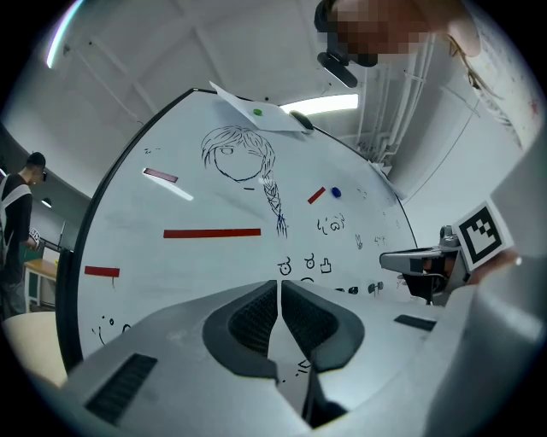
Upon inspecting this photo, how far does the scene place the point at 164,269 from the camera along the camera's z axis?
116 millimetres

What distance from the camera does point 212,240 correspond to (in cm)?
15.4

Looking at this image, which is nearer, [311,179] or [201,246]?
[201,246]

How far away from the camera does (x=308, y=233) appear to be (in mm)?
221

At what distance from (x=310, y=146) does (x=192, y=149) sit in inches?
13.37

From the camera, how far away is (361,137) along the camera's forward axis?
209.8cm

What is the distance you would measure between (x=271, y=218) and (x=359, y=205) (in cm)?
29.8

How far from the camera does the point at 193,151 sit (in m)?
0.197

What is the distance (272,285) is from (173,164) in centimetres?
23.2

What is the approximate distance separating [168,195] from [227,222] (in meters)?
0.095

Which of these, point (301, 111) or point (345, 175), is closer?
point (345, 175)

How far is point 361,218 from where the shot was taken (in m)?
0.321

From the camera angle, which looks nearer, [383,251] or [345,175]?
[383,251]

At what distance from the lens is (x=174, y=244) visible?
0.132 meters

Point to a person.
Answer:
(18, 230)

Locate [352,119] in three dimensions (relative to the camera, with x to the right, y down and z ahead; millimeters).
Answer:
(1433, -1844, 1828)

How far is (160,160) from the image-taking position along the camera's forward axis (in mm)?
164

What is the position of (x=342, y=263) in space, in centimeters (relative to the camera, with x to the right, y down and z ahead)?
(12.8, 8.7, 22.3)
